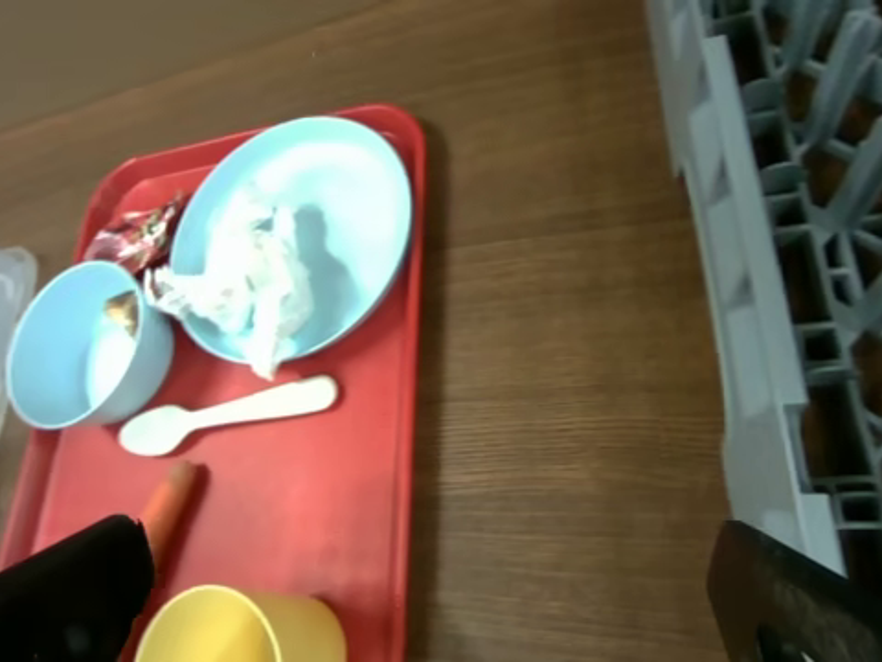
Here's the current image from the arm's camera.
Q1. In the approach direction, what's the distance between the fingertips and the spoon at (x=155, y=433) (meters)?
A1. around 0.257 meters

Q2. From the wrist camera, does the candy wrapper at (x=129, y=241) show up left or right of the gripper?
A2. left

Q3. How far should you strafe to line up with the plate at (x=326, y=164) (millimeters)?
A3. 73 millimeters to the left

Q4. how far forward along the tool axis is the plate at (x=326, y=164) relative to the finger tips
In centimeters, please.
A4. around 36.8 centimeters

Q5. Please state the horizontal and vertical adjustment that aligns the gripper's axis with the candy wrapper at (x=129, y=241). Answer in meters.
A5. 0.232 meters to the left, 0.059 meters down

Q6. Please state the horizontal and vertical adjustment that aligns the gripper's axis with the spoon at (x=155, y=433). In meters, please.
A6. 0.180 meters to the left, 0.155 meters down

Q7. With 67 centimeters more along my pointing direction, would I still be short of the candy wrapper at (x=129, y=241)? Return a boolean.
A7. false

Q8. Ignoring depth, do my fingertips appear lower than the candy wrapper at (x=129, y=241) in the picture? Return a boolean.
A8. true

